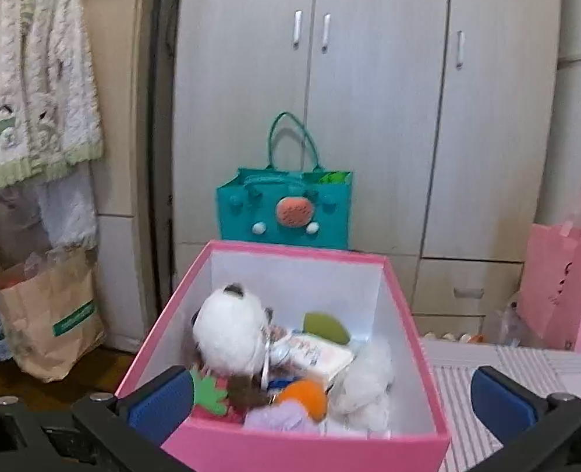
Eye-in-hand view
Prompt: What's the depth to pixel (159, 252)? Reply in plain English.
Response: I'd say 131.3 centimeters.

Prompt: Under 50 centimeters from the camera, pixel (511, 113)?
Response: No

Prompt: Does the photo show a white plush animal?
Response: Yes

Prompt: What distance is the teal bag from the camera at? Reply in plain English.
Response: About 95.1 centimeters from the camera.

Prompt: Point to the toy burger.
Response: I can't spot any toy burger.

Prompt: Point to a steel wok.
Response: I can't spot any steel wok.

